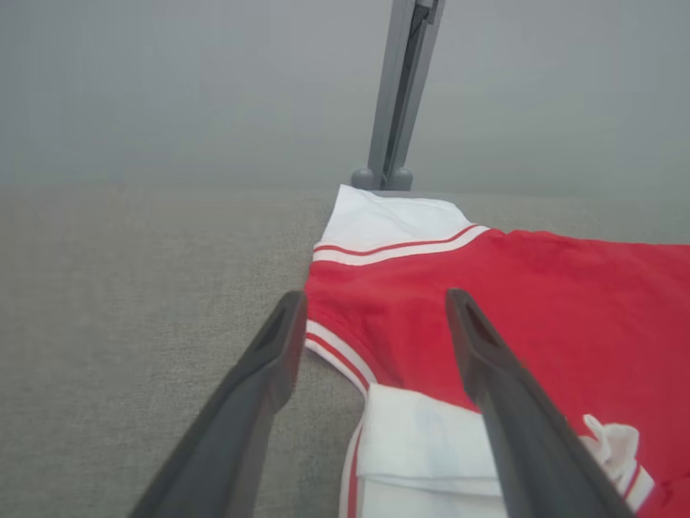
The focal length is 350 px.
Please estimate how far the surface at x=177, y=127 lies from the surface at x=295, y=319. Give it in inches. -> 22.5in
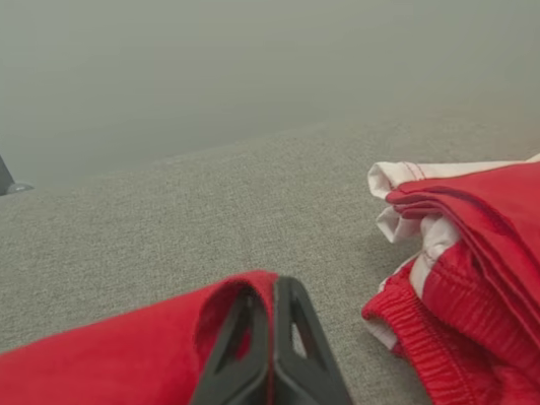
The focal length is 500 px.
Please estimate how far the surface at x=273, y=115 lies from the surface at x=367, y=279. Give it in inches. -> 18.3in
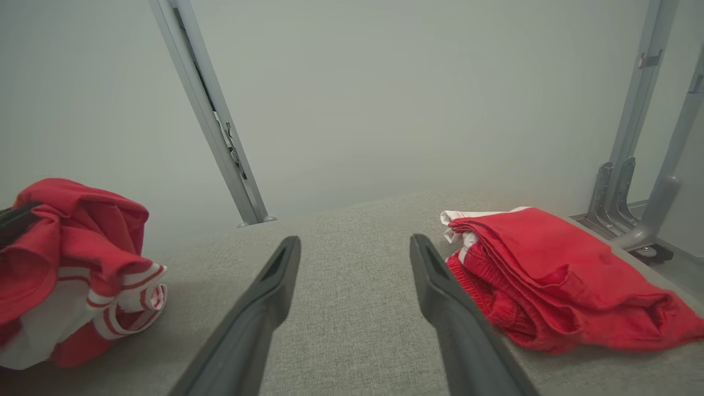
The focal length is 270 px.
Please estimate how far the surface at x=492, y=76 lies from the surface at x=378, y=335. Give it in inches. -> 25.7in
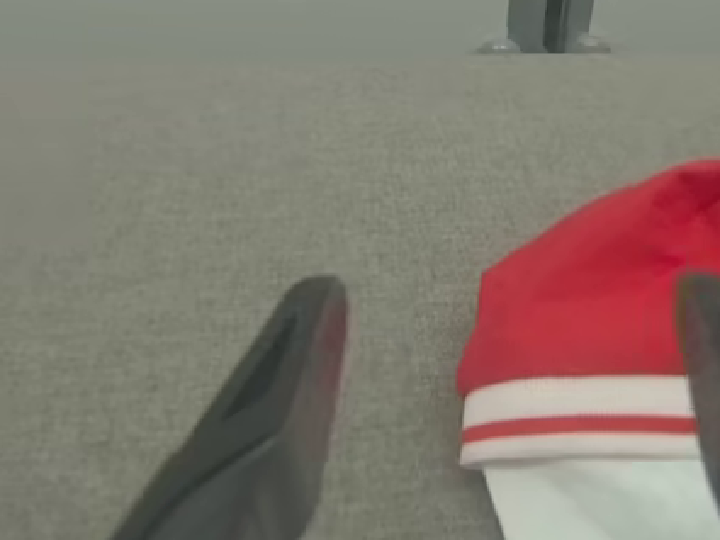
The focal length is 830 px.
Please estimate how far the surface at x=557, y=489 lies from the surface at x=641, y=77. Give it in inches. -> 9.4in
